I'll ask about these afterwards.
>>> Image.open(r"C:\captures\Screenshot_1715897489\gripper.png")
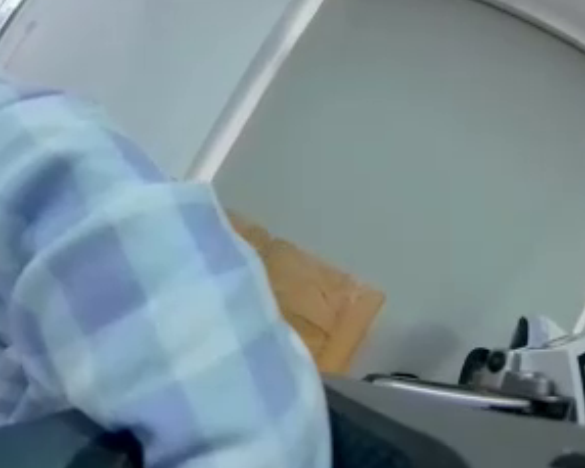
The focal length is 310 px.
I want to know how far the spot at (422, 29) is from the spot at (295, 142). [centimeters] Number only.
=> 86
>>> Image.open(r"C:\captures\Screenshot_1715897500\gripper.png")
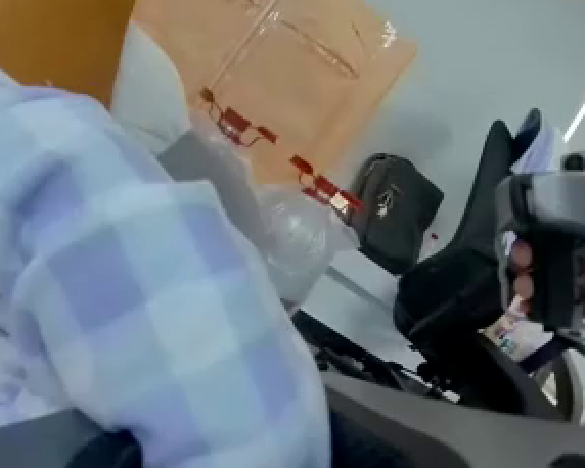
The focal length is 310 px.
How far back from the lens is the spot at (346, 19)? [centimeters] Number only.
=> 78
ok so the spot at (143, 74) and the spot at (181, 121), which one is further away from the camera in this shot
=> spot at (181, 121)
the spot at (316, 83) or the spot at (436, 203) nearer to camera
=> spot at (316, 83)
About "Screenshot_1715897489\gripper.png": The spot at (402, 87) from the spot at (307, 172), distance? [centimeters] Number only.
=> 59
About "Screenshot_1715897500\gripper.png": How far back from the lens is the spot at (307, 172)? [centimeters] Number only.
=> 68
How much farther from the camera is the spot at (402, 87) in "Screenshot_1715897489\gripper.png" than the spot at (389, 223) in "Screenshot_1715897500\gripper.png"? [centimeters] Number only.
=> 18
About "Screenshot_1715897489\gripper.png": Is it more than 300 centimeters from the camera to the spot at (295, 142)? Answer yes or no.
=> no
